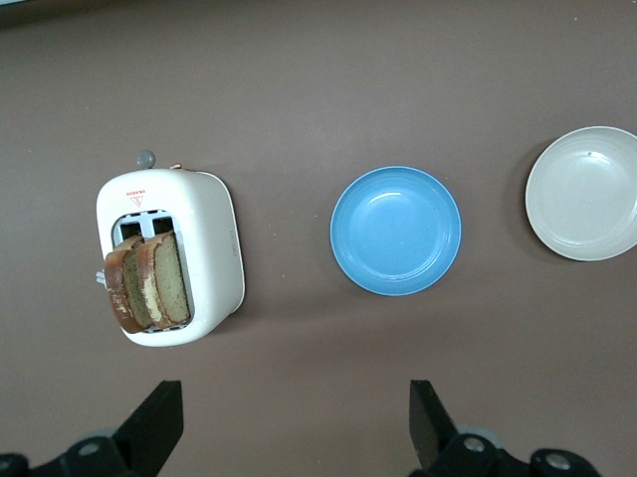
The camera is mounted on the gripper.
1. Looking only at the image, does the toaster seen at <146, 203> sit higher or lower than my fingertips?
The toaster seen at <146, 203> is higher in the image.
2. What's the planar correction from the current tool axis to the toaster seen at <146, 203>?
Aligning the claw with the toaster seen at <146, 203> in the gripper frame takes 20 cm left and 8 cm up.
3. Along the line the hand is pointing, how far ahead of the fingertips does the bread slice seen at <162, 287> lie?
For the fingertips to be even with the bread slice seen at <162, 287>, the arm must advance 26 cm.
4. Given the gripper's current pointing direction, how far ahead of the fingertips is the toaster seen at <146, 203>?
Ignoring sideways offset, the toaster seen at <146, 203> is ahead of the fingertips along the tool axis by 31 cm.
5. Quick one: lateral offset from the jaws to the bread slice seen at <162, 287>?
The lateral offset of the bread slice seen at <162, 287> from the gripper fingertips is 17 cm left.
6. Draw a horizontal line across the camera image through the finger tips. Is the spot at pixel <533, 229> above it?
Yes.
